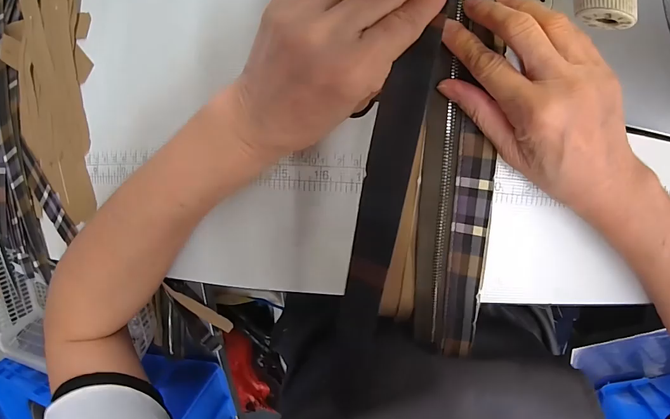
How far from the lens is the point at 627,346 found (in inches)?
19.41

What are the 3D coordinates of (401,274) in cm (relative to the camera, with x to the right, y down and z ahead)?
(4.0, 4.0, 23.5)

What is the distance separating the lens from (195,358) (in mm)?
582

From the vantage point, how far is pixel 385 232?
190 millimetres

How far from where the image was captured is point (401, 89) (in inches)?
6.87

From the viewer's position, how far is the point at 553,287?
8.94 inches

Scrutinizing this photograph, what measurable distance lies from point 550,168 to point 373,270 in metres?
0.104

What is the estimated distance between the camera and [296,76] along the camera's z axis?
0.517ft

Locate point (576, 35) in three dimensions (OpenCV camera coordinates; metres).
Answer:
(0.118, -0.093, 0.158)

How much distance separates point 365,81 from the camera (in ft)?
0.497

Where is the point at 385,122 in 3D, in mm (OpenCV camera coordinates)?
(23, -41, 179)

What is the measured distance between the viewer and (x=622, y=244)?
17.4 cm

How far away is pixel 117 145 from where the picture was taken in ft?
0.825
